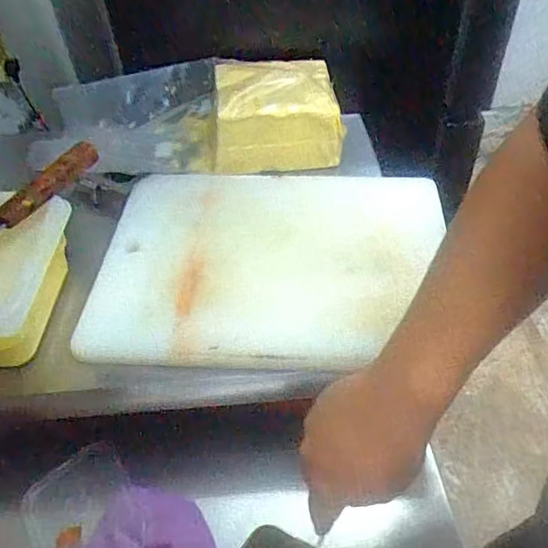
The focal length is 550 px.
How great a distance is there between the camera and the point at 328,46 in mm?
778

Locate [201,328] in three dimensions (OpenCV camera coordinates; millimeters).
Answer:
(-74, 56, 559)

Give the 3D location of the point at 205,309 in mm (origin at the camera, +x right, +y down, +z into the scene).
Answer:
(-72, 37, 577)

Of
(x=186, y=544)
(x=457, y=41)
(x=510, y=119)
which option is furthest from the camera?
(x=510, y=119)

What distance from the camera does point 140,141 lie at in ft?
2.557

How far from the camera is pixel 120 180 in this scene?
28.03 inches

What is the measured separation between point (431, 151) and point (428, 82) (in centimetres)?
13.3

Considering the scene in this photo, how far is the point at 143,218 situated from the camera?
664 millimetres

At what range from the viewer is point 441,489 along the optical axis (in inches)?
22.20

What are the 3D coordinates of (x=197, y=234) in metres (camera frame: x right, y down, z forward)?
(-0.091, -0.047, 0.650)

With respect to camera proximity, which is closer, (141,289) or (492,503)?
(141,289)

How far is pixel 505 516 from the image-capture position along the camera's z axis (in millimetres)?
1265

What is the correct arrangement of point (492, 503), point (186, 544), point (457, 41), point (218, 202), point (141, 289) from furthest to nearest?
point (492, 503) → point (457, 41) → point (218, 202) → point (141, 289) → point (186, 544)

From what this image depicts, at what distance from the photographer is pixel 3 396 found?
1.711 feet

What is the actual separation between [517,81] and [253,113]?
489 mm

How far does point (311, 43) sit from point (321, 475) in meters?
0.630

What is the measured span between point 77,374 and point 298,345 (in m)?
0.220

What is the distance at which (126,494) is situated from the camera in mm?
553

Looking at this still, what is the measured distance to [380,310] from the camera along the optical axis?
0.571 m

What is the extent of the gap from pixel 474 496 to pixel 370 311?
3.162 ft

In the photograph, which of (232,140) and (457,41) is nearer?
(232,140)

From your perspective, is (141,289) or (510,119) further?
(510,119)

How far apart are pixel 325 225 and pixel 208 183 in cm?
17.0
